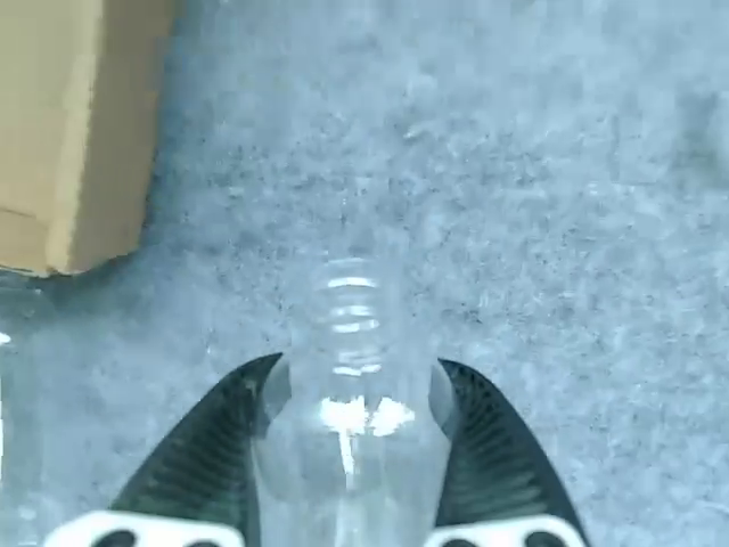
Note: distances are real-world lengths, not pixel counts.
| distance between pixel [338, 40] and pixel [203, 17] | 0.038 m |
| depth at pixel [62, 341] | 0.163 m |
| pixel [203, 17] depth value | 0.141 m |
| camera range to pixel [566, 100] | 0.145 m |
